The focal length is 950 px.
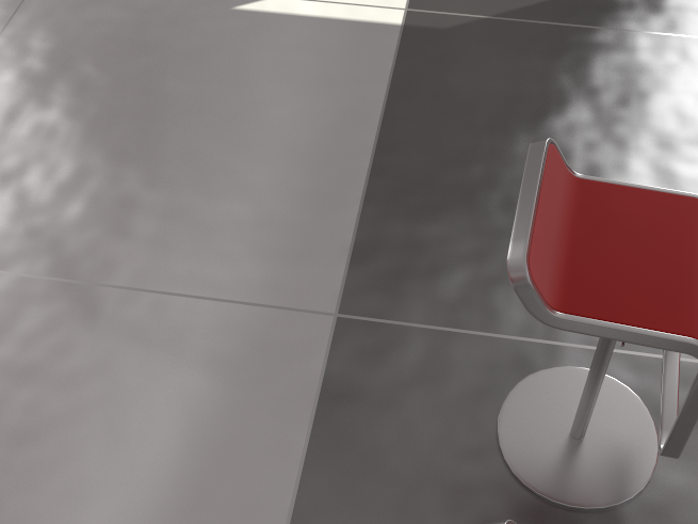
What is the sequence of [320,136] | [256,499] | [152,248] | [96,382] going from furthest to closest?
[320,136] > [152,248] > [96,382] > [256,499]

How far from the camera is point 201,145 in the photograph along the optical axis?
3.20m

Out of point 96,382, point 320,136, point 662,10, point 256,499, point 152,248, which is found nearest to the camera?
point 256,499

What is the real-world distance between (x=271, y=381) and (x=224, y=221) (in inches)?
24.4

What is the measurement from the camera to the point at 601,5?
3.67m

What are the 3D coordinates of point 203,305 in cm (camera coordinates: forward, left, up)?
(277, 42, -13)

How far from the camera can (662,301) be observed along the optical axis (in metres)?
1.82

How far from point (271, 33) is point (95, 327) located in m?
1.43

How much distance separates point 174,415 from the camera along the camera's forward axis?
2.54 meters

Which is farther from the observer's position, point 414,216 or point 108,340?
point 414,216

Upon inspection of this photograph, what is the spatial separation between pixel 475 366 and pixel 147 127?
144 cm

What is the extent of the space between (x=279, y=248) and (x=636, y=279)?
4.30ft

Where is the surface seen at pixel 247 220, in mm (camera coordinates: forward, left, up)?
(2980, 318, 131)

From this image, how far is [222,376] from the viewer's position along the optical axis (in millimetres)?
2613

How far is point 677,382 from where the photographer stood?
87.4 inches

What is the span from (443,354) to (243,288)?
2.06 feet

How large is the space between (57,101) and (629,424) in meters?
2.21

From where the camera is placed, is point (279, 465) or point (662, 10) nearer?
point (279, 465)

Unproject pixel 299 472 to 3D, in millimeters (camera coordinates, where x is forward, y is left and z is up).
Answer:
(2423, 124, -535)

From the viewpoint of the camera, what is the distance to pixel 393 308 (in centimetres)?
275

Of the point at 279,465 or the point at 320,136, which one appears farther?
the point at 320,136

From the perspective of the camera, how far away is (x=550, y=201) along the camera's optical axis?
1906 millimetres

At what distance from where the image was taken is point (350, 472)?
95.2 inches
